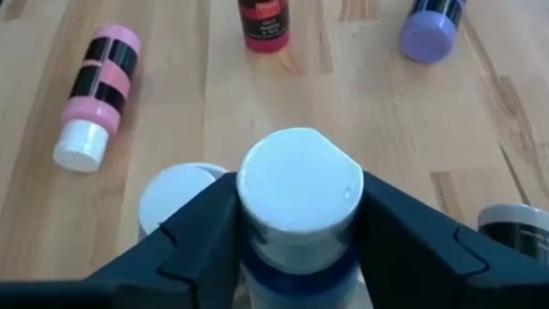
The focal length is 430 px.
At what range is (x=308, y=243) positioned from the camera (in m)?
0.092

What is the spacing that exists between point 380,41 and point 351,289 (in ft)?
0.743

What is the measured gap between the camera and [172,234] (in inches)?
2.87

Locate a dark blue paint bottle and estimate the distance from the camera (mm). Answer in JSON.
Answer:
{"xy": [297, 243], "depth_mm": 92}

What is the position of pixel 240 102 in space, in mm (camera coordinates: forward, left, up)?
(282, 22, 35)

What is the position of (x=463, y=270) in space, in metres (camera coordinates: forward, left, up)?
(0.063, -0.027, -0.016)

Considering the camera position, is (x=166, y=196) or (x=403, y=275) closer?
(x=403, y=275)

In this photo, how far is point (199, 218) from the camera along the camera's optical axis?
79 mm

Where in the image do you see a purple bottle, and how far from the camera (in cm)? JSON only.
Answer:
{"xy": [433, 5], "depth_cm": 26.8}

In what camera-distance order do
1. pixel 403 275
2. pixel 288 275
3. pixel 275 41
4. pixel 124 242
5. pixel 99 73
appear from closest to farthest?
pixel 403 275 → pixel 288 275 → pixel 124 242 → pixel 99 73 → pixel 275 41

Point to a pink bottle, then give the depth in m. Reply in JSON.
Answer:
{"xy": [95, 97], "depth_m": 0.255}

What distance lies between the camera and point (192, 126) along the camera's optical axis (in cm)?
27.6

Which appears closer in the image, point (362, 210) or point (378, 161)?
point (362, 210)

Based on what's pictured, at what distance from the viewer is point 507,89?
0.271 metres

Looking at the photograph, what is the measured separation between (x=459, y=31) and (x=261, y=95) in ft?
0.485

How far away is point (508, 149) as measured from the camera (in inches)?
9.81

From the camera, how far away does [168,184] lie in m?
0.141

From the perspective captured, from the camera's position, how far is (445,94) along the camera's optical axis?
27.2 cm

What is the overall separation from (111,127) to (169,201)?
0.463 feet

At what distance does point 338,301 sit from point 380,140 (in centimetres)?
16.3
